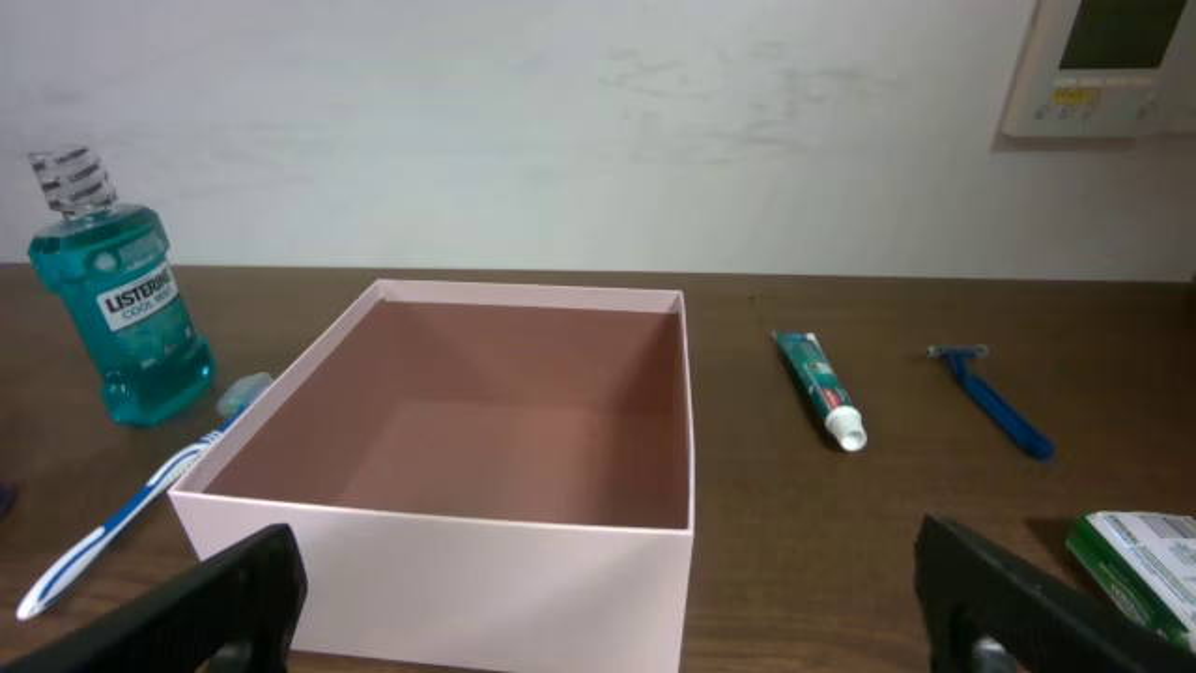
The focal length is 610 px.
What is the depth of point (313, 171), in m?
0.598
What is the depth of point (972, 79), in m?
0.521
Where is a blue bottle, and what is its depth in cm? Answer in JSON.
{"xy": [98, 253], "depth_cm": 35.8}
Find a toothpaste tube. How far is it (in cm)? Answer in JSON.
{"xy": [798, 344], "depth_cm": 46.7}
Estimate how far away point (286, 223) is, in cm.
62.7
